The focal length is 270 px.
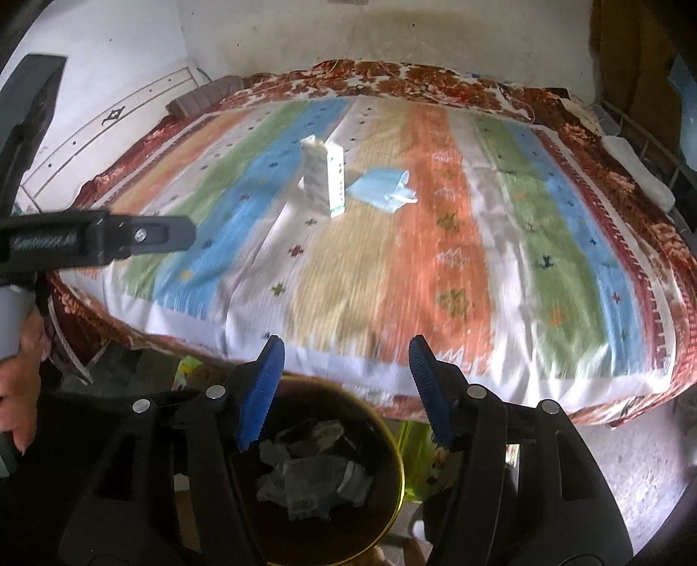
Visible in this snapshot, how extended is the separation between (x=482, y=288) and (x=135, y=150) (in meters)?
1.252

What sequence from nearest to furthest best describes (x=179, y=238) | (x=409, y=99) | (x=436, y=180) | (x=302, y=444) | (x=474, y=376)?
(x=179, y=238) < (x=474, y=376) < (x=302, y=444) < (x=436, y=180) < (x=409, y=99)

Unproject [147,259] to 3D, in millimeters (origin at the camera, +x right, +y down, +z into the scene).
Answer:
(-331, -26, 359)

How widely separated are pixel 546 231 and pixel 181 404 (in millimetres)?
478

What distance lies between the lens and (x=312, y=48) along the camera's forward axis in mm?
939

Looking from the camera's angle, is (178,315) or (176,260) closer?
(178,315)

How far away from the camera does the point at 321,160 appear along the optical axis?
1.044ft

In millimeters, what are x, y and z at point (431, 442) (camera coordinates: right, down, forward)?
(174, 338, 447)

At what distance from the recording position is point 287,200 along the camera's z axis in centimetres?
41.6

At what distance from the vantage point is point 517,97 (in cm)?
74.4

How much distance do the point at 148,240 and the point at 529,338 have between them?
1.133 feet

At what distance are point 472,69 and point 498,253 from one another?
3.598 ft

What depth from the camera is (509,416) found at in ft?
0.213

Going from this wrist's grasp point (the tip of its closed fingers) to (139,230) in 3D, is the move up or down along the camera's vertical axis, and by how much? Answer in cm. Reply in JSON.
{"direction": "up", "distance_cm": 5.7}

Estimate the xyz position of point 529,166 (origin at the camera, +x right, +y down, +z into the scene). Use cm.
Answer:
(42.7, -25.4, 47.5)

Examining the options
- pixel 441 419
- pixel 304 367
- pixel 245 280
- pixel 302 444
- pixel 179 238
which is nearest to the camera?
pixel 441 419

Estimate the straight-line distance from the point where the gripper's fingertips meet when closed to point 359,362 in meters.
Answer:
0.147

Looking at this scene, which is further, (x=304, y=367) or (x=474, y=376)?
(x=304, y=367)

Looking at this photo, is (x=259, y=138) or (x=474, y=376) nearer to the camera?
(x=474, y=376)

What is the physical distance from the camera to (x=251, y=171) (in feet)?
1.630

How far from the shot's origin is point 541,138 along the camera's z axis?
591 millimetres

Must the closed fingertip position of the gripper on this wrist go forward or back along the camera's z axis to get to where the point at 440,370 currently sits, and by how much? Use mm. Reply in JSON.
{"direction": "back", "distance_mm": 39}

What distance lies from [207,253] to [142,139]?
1.026m

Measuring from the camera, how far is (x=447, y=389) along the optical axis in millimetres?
79

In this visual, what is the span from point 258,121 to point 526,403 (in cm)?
93.0

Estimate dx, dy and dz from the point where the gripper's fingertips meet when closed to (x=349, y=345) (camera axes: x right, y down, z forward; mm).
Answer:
(3, 35, 138)

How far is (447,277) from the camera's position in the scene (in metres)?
0.300
